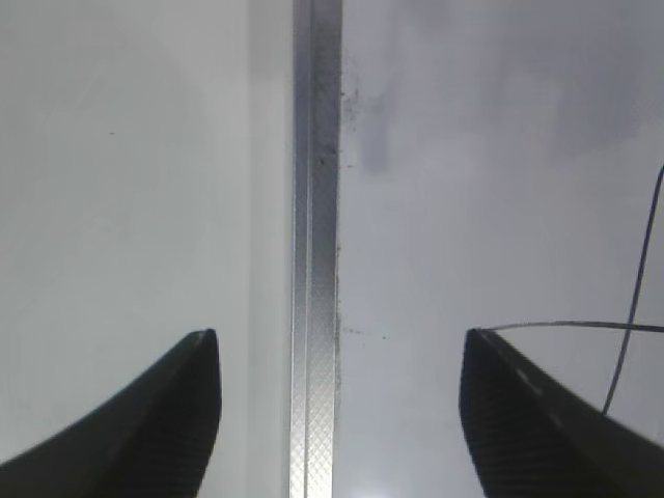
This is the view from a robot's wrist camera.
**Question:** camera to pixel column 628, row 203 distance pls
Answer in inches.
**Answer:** 7.8 in

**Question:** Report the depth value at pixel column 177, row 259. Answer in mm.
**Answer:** 190 mm

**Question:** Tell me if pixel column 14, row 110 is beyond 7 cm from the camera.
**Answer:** Yes

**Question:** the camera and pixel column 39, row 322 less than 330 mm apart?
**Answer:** Yes

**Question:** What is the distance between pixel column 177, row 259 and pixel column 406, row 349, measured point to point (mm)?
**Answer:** 93 mm

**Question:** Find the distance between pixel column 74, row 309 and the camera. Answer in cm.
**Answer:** 18.9 cm

